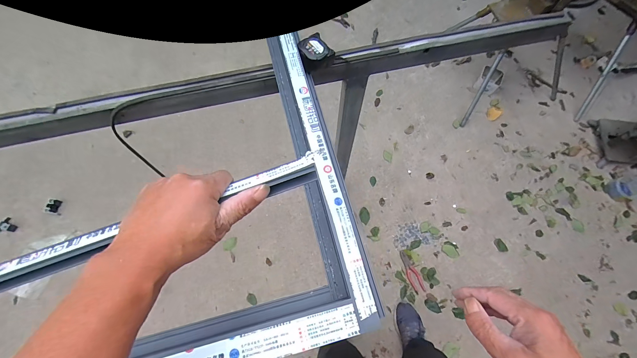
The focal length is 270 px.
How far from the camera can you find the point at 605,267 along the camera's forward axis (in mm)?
1320

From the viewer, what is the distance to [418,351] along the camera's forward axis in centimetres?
105.0

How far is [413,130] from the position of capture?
4.949 ft

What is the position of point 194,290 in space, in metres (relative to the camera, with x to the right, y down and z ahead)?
(-0.552, 0.497, 1.219)

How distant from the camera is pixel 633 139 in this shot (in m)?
1.421

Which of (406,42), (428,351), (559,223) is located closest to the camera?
(406,42)

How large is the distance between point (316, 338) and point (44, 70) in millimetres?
2209

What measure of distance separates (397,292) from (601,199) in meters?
1.197

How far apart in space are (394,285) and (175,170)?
3.856ft

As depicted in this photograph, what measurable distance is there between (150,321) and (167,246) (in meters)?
1.171

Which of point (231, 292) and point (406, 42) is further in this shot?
point (231, 292)

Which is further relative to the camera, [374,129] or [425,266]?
[374,129]

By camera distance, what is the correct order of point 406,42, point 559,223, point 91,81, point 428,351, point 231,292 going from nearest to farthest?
point 406,42, point 428,351, point 231,292, point 559,223, point 91,81

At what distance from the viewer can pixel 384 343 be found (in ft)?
3.845

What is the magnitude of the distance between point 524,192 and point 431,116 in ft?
2.028

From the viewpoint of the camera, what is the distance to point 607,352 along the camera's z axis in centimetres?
119.1

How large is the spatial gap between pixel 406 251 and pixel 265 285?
67.4cm

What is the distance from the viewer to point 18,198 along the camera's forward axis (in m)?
1.313

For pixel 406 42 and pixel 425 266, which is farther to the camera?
pixel 425 266

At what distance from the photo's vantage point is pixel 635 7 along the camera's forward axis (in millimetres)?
1248

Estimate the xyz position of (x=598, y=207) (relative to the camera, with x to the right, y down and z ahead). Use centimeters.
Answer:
(144.4, 14.9, 141.6)

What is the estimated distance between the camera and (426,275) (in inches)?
49.76

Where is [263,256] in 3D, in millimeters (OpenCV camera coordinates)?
(-255, 361, 1278)
